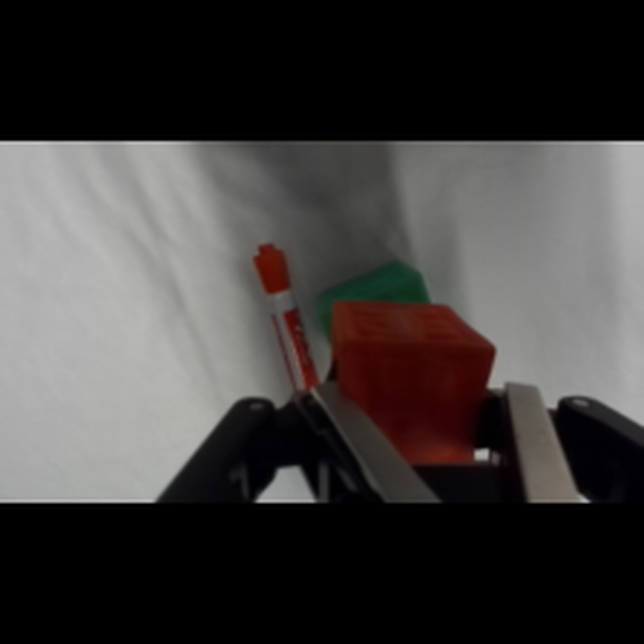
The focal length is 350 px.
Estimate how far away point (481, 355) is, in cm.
11.2
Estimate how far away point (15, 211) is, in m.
0.206
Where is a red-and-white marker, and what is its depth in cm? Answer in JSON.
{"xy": [271, 265], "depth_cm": 20.3}
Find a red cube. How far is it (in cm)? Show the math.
Position in the image: (421, 375)
Endpoints: (340, 383), (484, 383)
Size in pixels = 484 - 340 = 144 px
True size ~ 4.8 cm
Distance from the camera = focal length * true size / size in pixels = 350 * 4.8 / 144 = 11.7 cm
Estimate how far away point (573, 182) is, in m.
0.200
